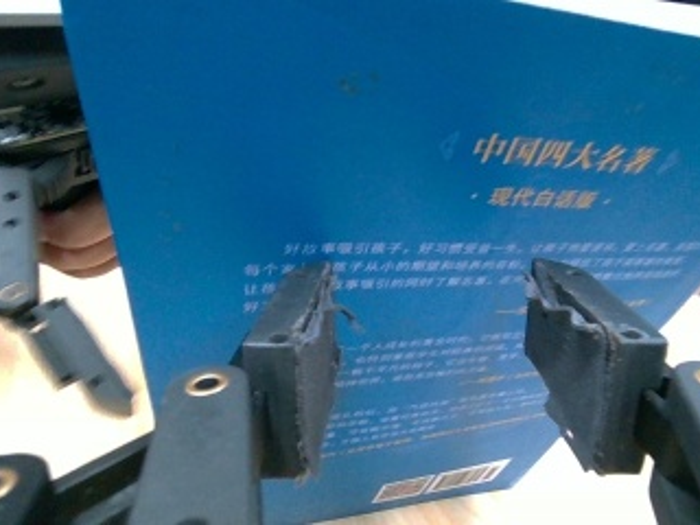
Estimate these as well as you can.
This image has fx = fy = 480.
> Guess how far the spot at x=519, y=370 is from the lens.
about 17.3 cm
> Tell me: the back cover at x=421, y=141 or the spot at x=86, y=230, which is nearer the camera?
the back cover at x=421, y=141
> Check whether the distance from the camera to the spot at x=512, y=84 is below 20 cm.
yes
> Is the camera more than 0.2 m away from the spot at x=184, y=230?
no
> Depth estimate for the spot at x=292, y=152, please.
about 9.7 cm
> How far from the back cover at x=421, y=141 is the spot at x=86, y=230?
about 15.7 cm
